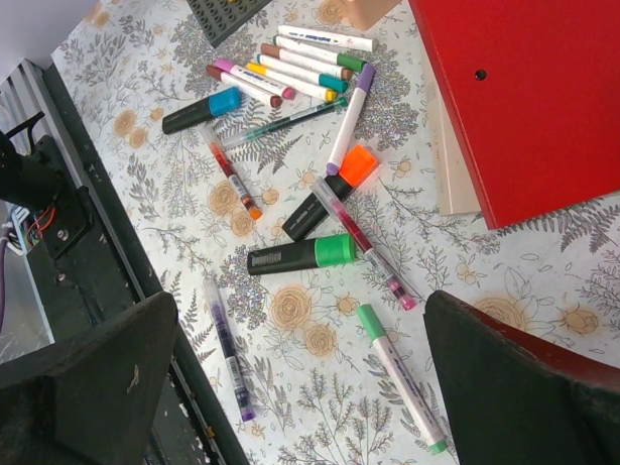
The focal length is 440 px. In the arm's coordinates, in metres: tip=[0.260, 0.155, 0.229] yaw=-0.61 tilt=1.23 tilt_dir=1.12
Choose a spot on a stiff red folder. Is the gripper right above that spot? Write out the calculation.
Stiff red folder: pixel (591, 68)
Spot straight below the gripper: (422, 351)
Offset right in the picture: about 0.141 m
Offset up in the picture: about 0.181 m
Picture right, in the arm's axes = (cos(yaw), sin(yaw)) = (cos(-0.61), sin(-0.61)) = (0.820, -0.573)
Picture up, in the arm's axes = (-sin(yaw), cos(yaw)) = (0.573, 0.820)
Move = offset right * picture right + offset up * picture up = 0.141 * (0.820, -0.573) + 0.181 * (0.573, 0.820) = (0.219, 0.068) m
Target = tip + move = (0.260, 0.155) + (0.219, 0.068) = (0.479, 0.223) m
Length of the move = sqrt(0.219^2 + 0.068^2) = 0.229 m
Lined up (within 0.02 m)? 0.229 >= 0.02, so no
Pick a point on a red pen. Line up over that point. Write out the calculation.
Red pen: pixel (205, 130)
Spot straight below the gripper: (422, 351)
Offset right in the picture: about -0.222 m
Offset up in the picture: about 0.257 m
Picture right, in the arm's axes = (cos(yaw), sin(yaw)) = (cos(-0.61), sin(-0.61)) = (0.820, -0.573)
Picture up, in the arm's axes = (-sin(yaw), cos(yaw)) = (0.573, 0.820)
Move = offset right * picture right + offset up * picture up = -0.222 * (0.820, -0.573) + 0.257 * (0.573, 0.820) = (-0.035, 0.338) m
Target = tip + move = (0.260, 0.155) + (-0.035, 0.338) = (0.225, 0.493) m
Length of the move = sqrt((-0.035)^2 + 0.338^2) = 0.340 m
Lined up before the move (within 0.02 m)? 0.340 >= 0.02, so no
